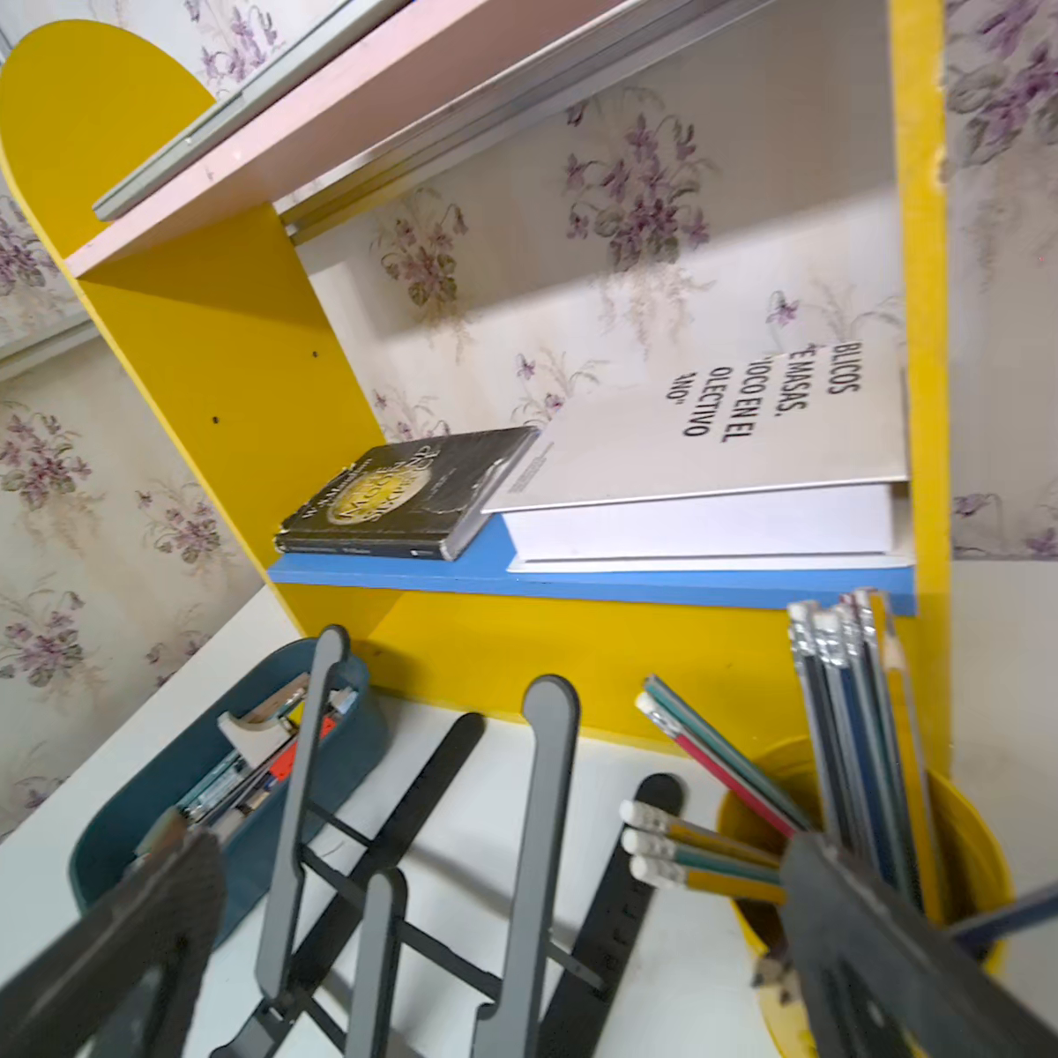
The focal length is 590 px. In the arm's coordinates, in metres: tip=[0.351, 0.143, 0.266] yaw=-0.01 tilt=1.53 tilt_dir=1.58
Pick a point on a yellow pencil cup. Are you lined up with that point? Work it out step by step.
Yellow pencil cup: pixel (973, 865)
Going straight down, the gripper lands: below the picture
Gap right in the picture ~ 0.119 m
Gap up in the picture ~ 0.073 m
Picture right, in the arm's axes = (cos(yaw), sin(yaw)) = (cos(-0.01), sin(-0.01)) = (1.000, -0.010)
Picture up, in the arm's axes = (-sin(yaw), cos(yaw)) = (0.010, 1.000)
Move = gap right * picture right + gap up * picture up = 0.119 * (1.000, -0.010) + 0.073 * (0.010, 1.000) = (0.120, 0.072) m
Goal = tip + move = (0.351, 0.143) + (0.120, 0.072) = (0.471, 0.215) m
Length of the move = sqrt(0.120**2 + 0.072**2) = 0.140 m
Lined up (within 0.02 m)? 0.140 >= 0.02, so no
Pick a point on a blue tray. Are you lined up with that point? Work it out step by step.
Blue tray: pixel (356, 743)
Going straight down, the gripper lands: below the picture
Gap right in the picture ~ -0.206 m
Gap up in the picture ~ 0.275 m
Picture right, in the arm's axes = (cos(yaw), sin(yaw)) = (cos(-0.01), sin(-0.01)) = (1.000, -0.010)
Picture up, in the arm's axes = (-sin(yaw), cos(yaw)) = (0.010, 1.000)
Move = gap right * picture right + gap up * picture up = -0.206 * (1.000, -0.010) + 0.275 * (0.010, 1.000) = (-0.203, 0.277) m
Goal = tip + move = (0.351, 0.143) + (-0.203, 0.277) = (0.148, 0.420) m
Length of the move = sqrt((-0.203)**2 + 0.277**2) = 0.343 m
Lined up (within 0.02 m)? 0.343 >= 0.02, so no
